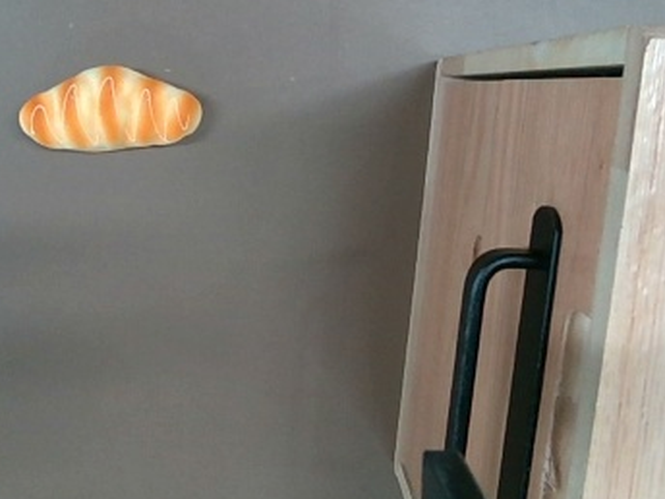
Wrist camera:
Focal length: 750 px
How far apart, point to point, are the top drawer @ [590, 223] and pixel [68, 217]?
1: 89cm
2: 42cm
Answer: 2
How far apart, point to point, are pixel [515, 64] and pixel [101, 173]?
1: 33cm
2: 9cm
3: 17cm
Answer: 1
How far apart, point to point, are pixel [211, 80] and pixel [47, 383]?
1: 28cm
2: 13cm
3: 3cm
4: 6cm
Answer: 1
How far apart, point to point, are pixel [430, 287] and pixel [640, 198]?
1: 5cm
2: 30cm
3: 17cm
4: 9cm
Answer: 2
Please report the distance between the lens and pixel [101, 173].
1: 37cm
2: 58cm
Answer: 2
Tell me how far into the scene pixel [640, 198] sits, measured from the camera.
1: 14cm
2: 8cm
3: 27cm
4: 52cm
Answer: 3
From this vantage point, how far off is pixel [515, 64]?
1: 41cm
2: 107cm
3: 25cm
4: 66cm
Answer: 1
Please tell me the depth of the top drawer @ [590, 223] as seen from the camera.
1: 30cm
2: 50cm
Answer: 1
